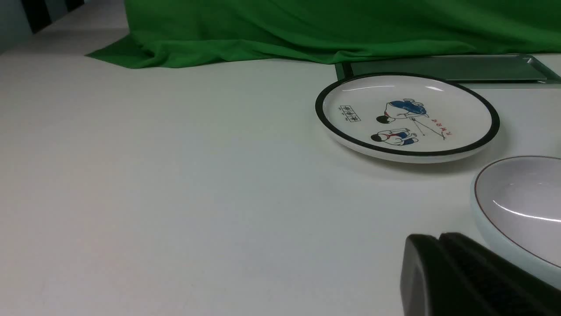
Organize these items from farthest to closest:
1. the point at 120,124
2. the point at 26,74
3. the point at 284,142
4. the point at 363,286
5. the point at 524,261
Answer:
the point at 26,74 → the point at 120,124 → the point at 284,142 → the point at 363,286 → the point at 524,261

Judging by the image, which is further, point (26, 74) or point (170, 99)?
point (26, 74)

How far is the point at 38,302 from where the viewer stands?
0.866 ft

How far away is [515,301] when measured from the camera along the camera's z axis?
0.084 metres

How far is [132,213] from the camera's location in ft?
1.097

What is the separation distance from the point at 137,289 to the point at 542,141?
1.338ft

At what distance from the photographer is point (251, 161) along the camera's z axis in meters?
0.392

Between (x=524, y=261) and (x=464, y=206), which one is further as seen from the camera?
(x=464, y=206)

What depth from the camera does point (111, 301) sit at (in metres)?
0.264

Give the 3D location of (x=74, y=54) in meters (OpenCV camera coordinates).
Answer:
(-0.342, -0.179, 0.657)

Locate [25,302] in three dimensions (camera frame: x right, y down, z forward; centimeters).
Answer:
(-17.1, 9.3, 26.4)

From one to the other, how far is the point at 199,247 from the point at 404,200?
0.175 metres

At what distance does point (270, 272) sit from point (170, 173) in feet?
0.510

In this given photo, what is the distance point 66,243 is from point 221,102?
255 millimetres

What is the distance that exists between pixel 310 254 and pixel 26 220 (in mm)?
237

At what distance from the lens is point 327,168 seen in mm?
379

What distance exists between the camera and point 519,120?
447mm

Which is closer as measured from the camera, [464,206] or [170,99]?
[464,206]

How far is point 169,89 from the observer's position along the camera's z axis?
0.537 m

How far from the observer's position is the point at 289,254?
0.292 meters

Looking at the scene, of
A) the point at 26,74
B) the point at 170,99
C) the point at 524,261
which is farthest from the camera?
the point at 26,74

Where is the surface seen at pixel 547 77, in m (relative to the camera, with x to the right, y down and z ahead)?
(0.360, -0.116, 0.538)

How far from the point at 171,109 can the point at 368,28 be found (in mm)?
319
